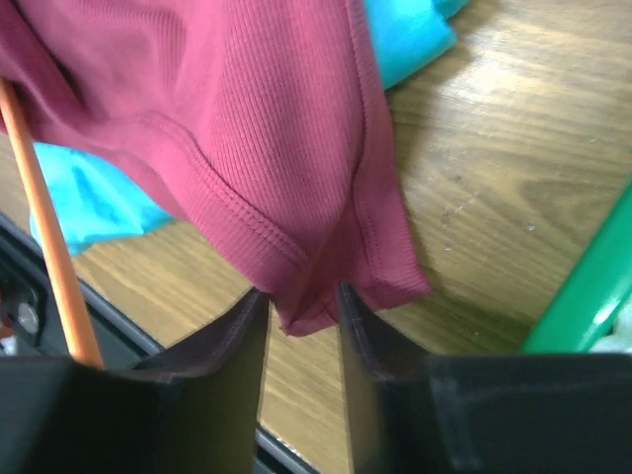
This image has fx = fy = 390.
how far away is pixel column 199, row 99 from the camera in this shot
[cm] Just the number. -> 12.5
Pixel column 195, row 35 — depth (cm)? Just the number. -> 12.8
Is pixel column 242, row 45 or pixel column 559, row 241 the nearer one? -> pixel column 242, row 45
